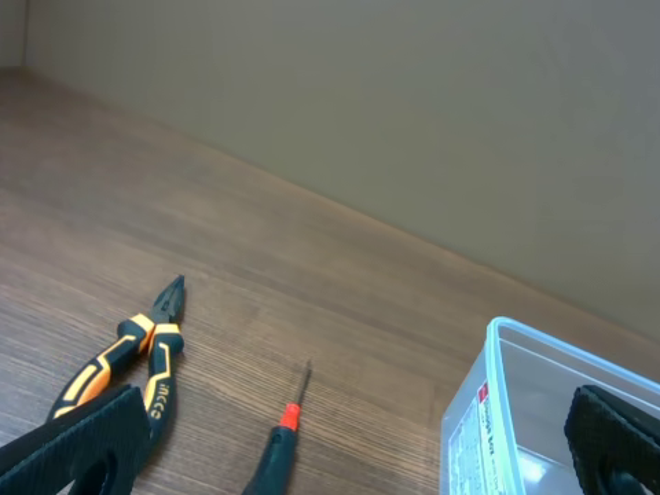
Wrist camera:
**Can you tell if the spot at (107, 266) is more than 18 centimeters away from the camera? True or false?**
True

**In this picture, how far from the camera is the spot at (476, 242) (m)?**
About 0.621 meters

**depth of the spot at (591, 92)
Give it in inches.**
About 20.0 inches

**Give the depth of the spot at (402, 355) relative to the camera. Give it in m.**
About 0.396 meters

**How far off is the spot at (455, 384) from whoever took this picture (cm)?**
About 38.6 centimeters

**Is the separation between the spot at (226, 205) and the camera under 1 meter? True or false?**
True

